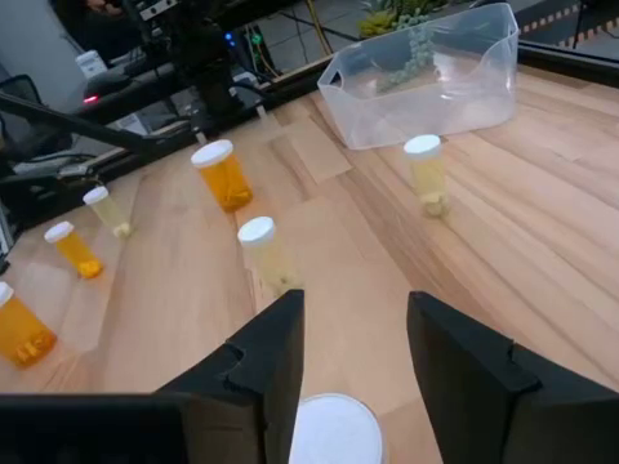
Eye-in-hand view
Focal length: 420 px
> Can you tell me whether pixel [566, 253] or pixel [161, 151] is closer to the camera?
Pixel [566, 253]
> What's the z-distance of pixel [486, 240] from the camera, in cm? No need to be exact.
29cm
> Looking at this photo, what's the depth of pixel [27, 38], in cm? No need to be exact.
291cm
> Which would the camera see as farther away: pixel [306, 141] or pixel [155, 321]?
Pixel [306, 141]
> What's the depth to pixel [79, 319], in cm? No need to be exact.
40cm
> What's the length of the vector from pixel [306, 141] to pixel [486, 240], in cm? No need to be exact.
31cm
